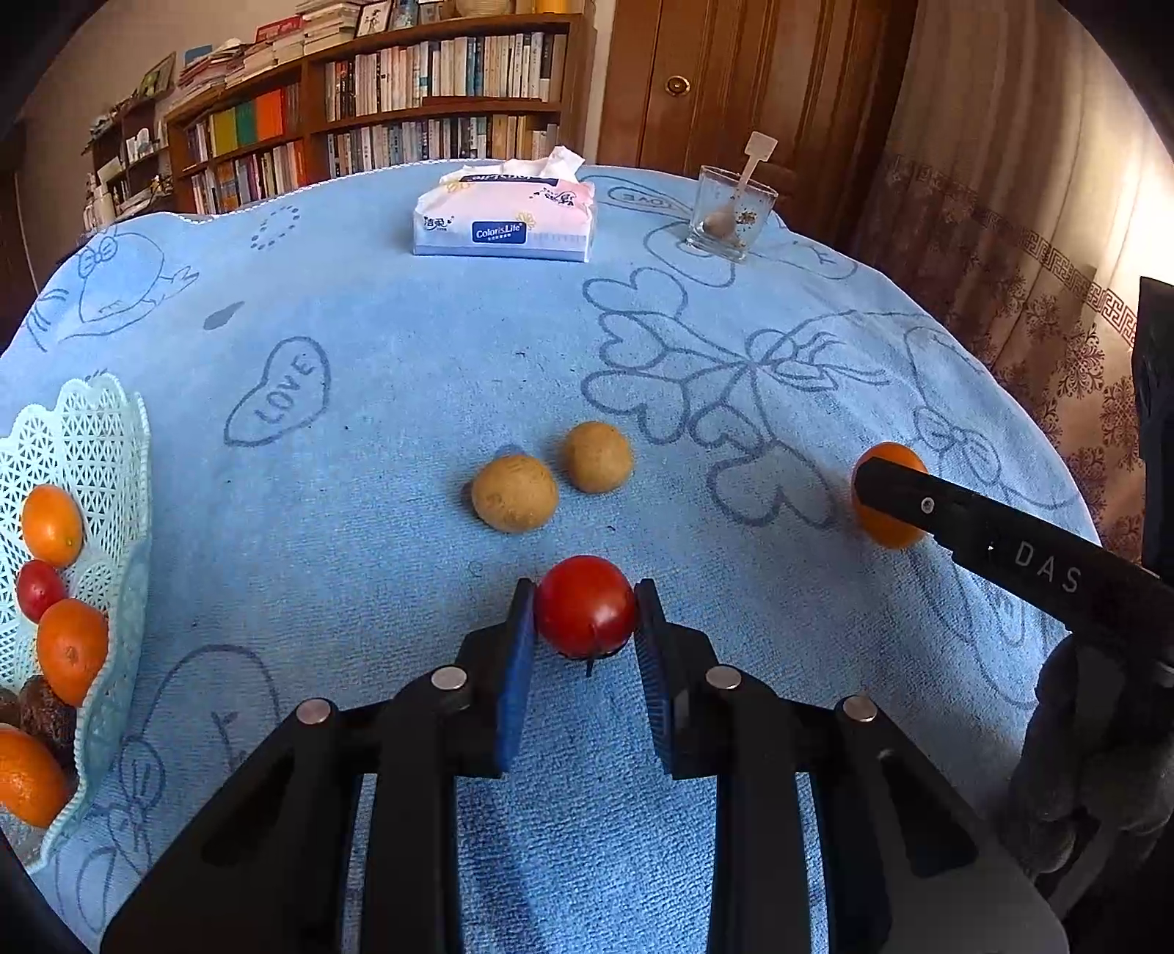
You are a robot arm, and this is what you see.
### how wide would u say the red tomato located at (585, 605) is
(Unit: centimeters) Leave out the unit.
2.7

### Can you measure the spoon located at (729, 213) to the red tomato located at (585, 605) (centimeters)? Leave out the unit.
35.3

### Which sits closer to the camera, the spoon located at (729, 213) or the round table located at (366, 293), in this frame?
round table

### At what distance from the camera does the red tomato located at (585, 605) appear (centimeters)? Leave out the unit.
10.8

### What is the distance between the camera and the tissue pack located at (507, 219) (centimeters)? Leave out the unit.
26.5

